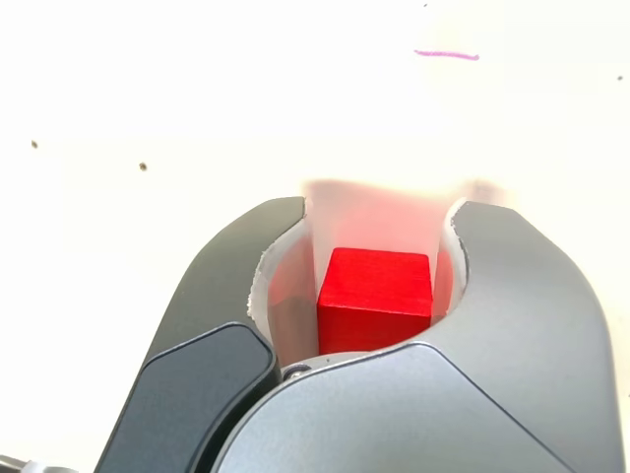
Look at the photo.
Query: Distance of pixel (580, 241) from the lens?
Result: 5.7 in
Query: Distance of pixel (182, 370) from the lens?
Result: 2.6 in
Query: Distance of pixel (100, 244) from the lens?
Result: 8.0 in
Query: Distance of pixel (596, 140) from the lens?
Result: 5.0 in
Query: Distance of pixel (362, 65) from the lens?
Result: 5.2 in
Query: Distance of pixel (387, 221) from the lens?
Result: 6.3 in
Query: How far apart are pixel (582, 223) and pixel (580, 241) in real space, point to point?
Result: 0.3 in
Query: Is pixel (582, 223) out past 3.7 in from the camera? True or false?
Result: True
